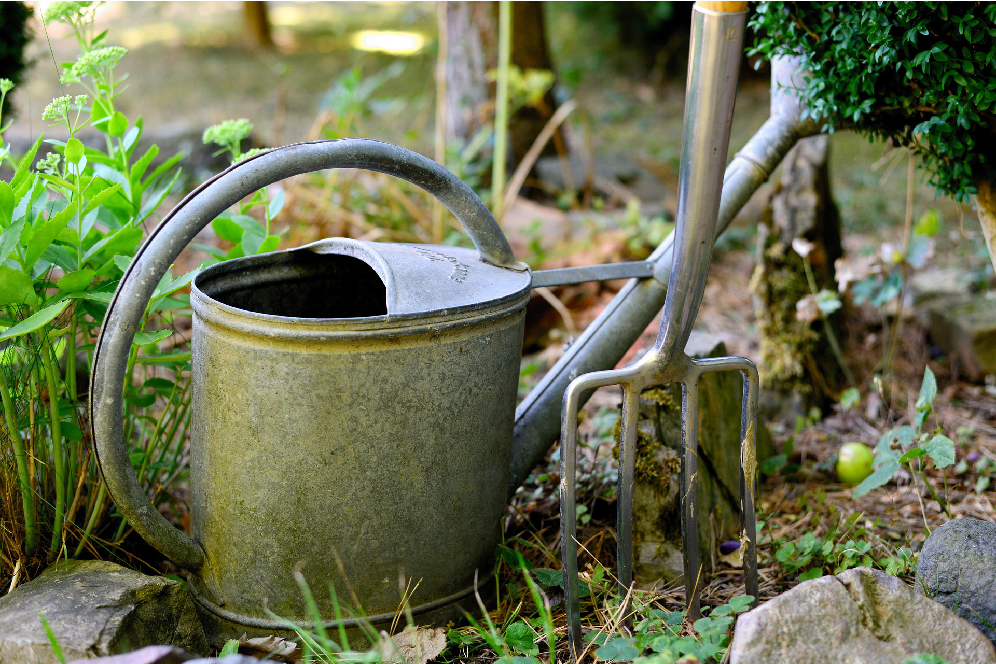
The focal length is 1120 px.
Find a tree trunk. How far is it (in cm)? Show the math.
Position in the image: (789, 279)
Edges: (795, 408), (803, 139)
Size in pixels = √((803 - 795)² + (408 - 139)²) = 269 px
True size ≈ 33.0 cm
Depth = focal length × true size / size in pixels = 1120 × 33.0 / 269 = 137.4 cm
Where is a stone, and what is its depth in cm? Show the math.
Position in the image: (710, 470)
Edges: (664, 579), (718, 338)
Size in pixels = √((718 - 664)² + (579 - 338)²) = 247 px
True size ≈ 23.3 cm
Depth = focal length × true size / size in pixels = 1120 × 23.3 / 247 = 105.7 cm
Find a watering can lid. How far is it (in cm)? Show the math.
Position in the image: (430, 274)
Edges: (295, 250), (528, 290)
Size in pixels = √((528 - 295)² + (290 - 250)²) = 236 px
True size ≈ 18.9 cm
Depth = focal length × true size / size in pixels = 1120 × 18.9 / 236 = 89.7 cm
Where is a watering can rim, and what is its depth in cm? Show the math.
Position in the image: (398, 286)
Edges: (191, 292), (529, 283)
Size in pixels = √((529 - 191)² + (292 - 283)²) = 338 px
True size ≈ 26.6 cm
Depth = focal length × true size / size in pixels = 1120 × 26.6 / 338 = 88.1 cm
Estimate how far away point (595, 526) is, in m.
1.094
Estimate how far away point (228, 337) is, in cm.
84.4
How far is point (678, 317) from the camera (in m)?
0.881
